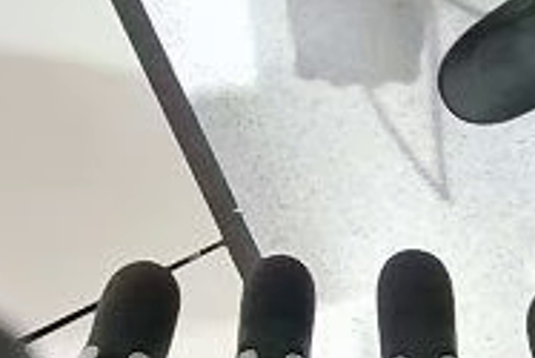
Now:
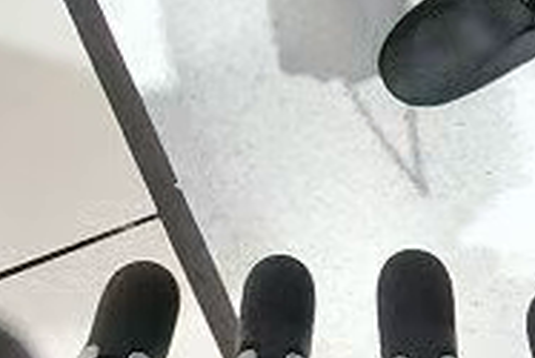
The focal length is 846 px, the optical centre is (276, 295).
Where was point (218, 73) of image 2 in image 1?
[275, 96]
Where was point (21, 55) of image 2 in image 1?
[87, 87]
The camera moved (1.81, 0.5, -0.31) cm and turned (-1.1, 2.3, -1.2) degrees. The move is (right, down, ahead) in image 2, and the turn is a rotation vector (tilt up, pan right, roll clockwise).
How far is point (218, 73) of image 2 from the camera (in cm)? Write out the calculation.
In image 1: (275, 96)
Lens distortion: small
Without the rotation = (275, 96) rotated by (1.1, -2.3, 1.2) degrees = (245, 78)
Parallax in x = 245 - 218 = 27 px
Pixels from centre = 245 - 276 = -31 px
Depth = (focal length * move right - pixels from centre * move ahead) / parallax = (846 * 1.81 - (-31) * (-0.31)) / 27 = (1531.26 - 9.61) / 27 = 1521.65 / 27 = 56.4 cm
